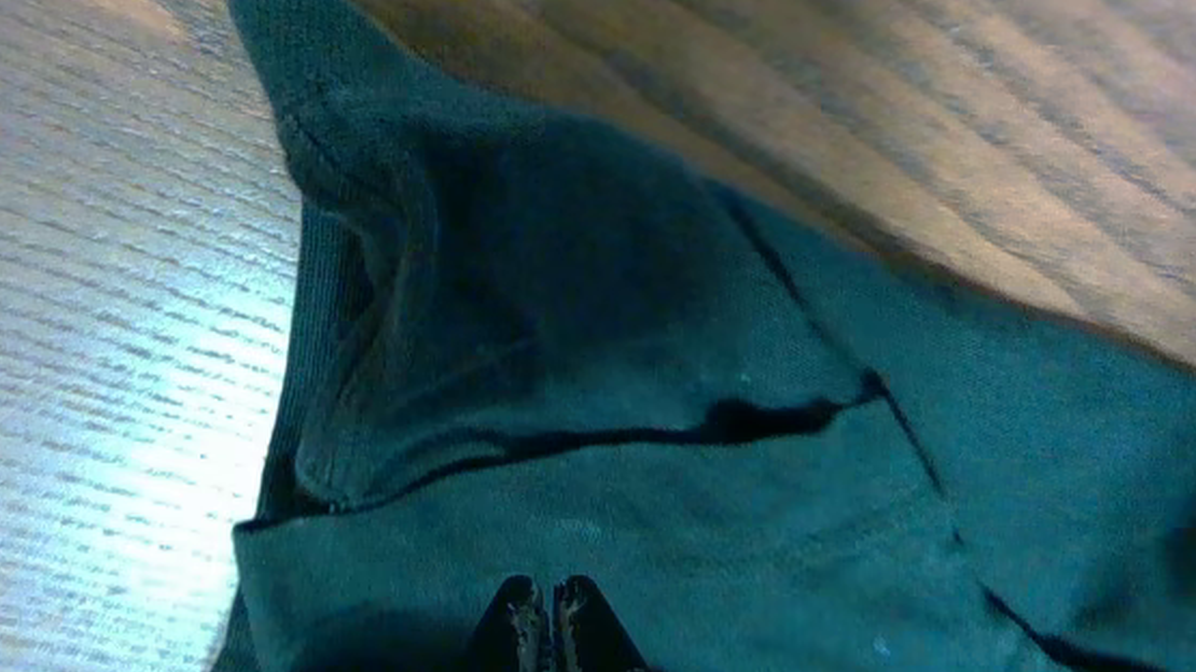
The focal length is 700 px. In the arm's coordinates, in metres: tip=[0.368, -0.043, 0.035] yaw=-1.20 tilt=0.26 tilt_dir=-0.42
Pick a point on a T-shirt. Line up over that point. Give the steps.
T-shirt: pixel (878, 485)
Where the gripper would land: (508, 488)
Error right in the image ~ 0.077 m
Error up in the image ~ -0.005 m
Image right, in the arm's axes = (cos(yaw), sin(yaw)) = (cos(-1.20), sin(-1.20)) = (0.362, -0.932)
Image up, in the arm's axes = (-sin(yaw), cos(yaw)) = (0.932, 0.362)
Move = error right * image right + error up * image up = 0.077 * (0.362, -0.932) + (-0.005) * (0.932, 0.362) = (0.023, -0.074) m
Goal = tip + move = (0.368, -0.043) + (0.023, -0.074) = (0.391, -0.117) m
Length of the move = sqrt(0.023**2 + (-0.074)**2) = 0.077 m
Lined up before the move (within 0.02 m)? 0.077 >= 0.02, so no
